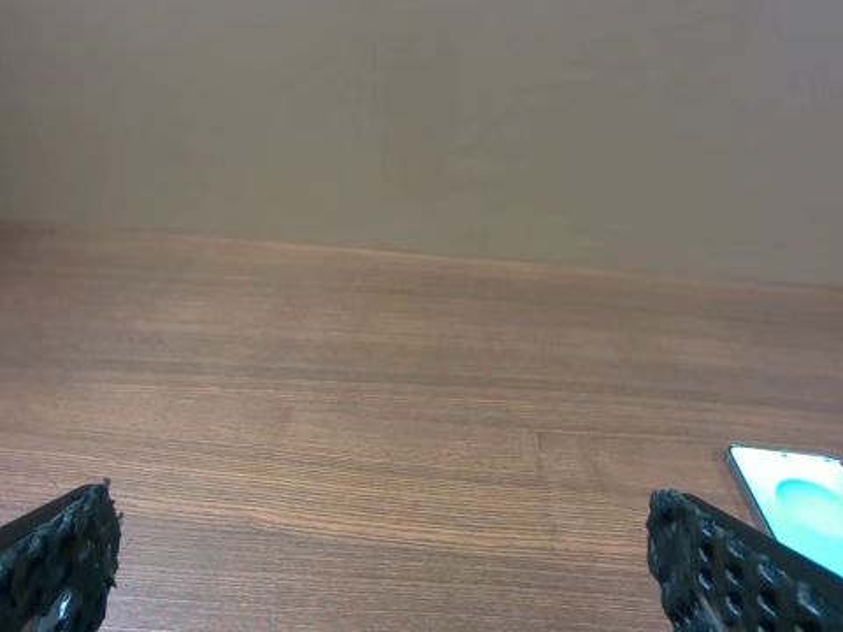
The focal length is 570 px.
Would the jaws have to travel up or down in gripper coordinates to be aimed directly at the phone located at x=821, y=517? down
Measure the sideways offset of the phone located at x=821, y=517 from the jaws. right: 242 millimeters
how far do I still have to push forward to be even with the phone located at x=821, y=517 roughly 167 millimeters
